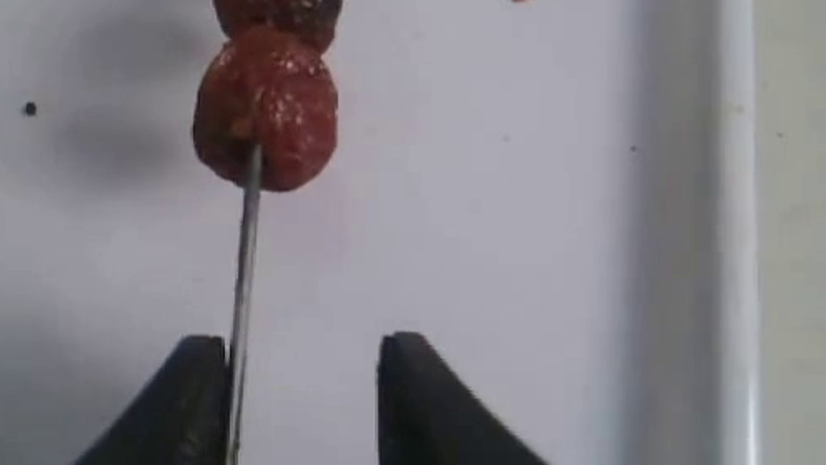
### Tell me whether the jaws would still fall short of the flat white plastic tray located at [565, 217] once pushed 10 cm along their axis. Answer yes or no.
no

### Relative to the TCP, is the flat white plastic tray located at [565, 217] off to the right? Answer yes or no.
yes

